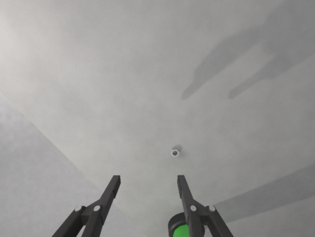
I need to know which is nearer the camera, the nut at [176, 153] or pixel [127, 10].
Pixel [127, 10].

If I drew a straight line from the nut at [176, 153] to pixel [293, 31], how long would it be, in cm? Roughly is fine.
29 centimeters.

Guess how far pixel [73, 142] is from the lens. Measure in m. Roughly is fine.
0.24 meters.

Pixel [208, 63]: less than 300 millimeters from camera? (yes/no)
Yes.

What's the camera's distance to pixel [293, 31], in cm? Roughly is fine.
19 centimeters.

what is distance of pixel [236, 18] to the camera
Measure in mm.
185 millimeters.

